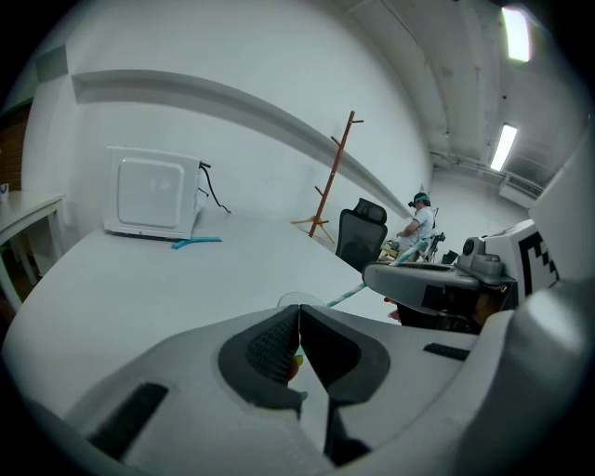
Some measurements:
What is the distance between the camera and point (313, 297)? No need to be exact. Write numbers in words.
two hundred four millimetres

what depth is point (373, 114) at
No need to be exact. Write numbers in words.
one thousand fifty-two millimetres

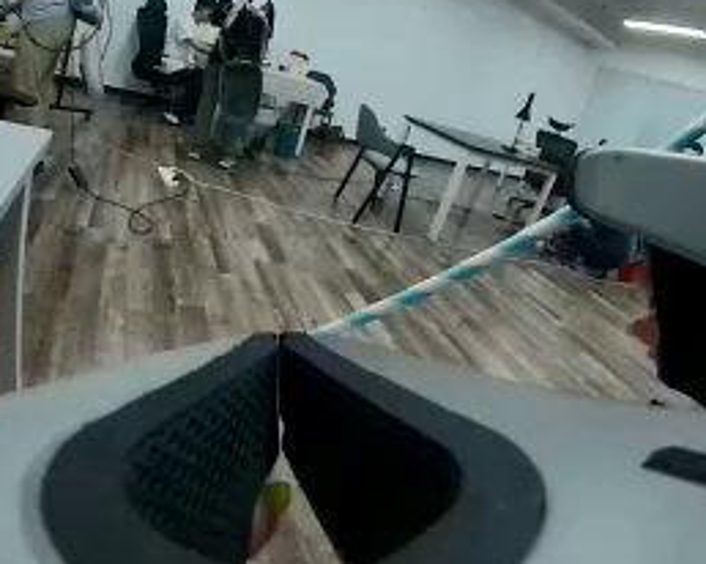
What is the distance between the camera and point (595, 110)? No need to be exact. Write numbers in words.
five thousand eight hundred fifty-seven millimetres

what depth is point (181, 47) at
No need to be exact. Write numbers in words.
three thousand one hundred fifty-six millimetres

